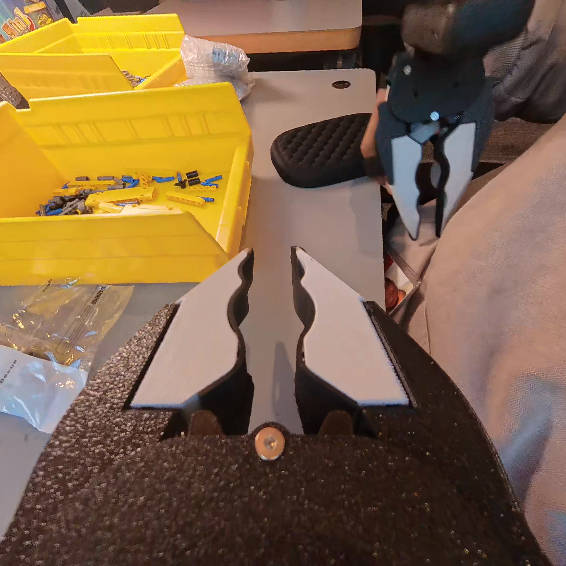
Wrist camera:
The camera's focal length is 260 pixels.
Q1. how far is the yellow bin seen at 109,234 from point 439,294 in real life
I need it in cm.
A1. Roughly 26cm

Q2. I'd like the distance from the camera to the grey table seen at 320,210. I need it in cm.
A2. Roughly 31cm

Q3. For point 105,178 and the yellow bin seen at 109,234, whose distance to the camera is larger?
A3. Point 105,178

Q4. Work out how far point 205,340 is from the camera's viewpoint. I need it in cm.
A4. Roughly 8cm

